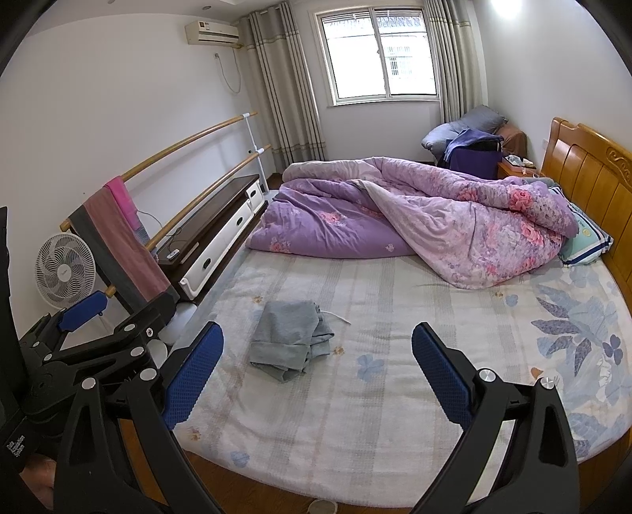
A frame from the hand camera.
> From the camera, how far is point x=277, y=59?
From the viewpoint of this photo, point x=277, y=59 is 242.6 centimeters away.
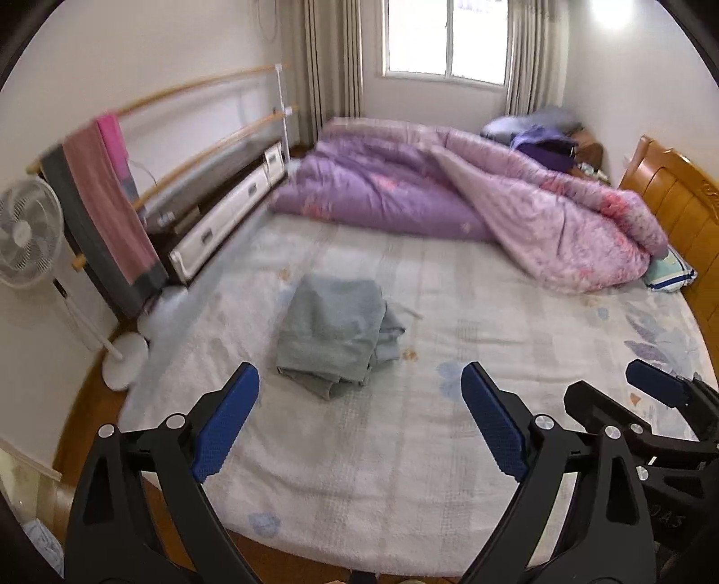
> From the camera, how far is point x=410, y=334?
From the viewpoint of this photo, point x=410, y=334 is 61.9 centimeters away.
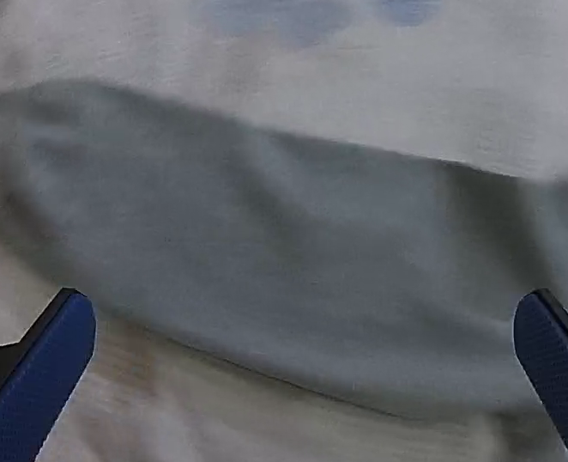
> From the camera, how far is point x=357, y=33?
From the viewpoint of this photo, point x=357, y=33 is 36.8 centimeters away.
